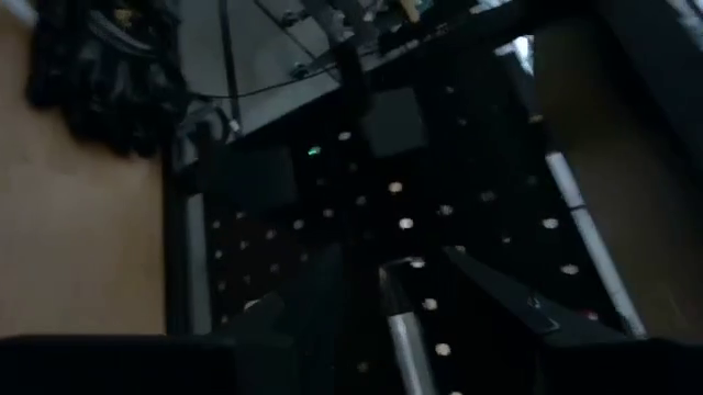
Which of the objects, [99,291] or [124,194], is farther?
[124,194]

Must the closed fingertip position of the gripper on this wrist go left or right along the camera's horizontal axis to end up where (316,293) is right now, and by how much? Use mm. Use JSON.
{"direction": "left", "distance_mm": 19}

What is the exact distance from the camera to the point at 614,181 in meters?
0.236

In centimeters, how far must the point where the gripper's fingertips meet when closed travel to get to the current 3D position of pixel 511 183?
18.8

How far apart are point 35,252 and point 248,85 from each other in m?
1.956

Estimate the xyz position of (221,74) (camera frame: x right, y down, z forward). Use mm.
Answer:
(-700, -661, 1862)

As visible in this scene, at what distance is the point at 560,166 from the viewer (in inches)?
9.87

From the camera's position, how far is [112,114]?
13.12 inches

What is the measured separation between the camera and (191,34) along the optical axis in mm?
1768

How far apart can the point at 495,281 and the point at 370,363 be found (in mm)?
224

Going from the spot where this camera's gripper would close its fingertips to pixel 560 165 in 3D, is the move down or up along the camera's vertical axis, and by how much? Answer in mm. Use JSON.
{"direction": "up", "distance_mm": 43}

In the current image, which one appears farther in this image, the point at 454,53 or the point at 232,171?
the point at 232,171

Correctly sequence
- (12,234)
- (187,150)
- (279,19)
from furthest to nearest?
1. (279,19)
2. (187,150)
3. (12,234)

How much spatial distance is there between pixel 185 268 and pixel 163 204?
0.252ft

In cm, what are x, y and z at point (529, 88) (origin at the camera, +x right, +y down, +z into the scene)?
(13.6, -8.6, 27.1)

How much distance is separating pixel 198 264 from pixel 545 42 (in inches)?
14.85

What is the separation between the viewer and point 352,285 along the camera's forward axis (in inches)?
11.67

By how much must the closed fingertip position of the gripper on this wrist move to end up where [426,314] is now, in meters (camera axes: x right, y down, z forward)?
(0.044, 0.068, 0.157)

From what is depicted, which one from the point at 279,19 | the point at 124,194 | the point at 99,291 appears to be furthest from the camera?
the point at 279,19

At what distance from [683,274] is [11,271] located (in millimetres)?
450

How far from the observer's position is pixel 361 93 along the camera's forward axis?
0.324 m

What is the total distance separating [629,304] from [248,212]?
12.34 inches

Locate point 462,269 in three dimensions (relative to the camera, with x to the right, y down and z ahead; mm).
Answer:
(27, 17, 88)

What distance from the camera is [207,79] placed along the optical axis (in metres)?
1.738

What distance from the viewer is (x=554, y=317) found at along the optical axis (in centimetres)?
6.3

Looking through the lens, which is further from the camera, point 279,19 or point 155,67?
point 279,19

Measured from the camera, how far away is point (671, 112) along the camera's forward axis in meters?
0.229
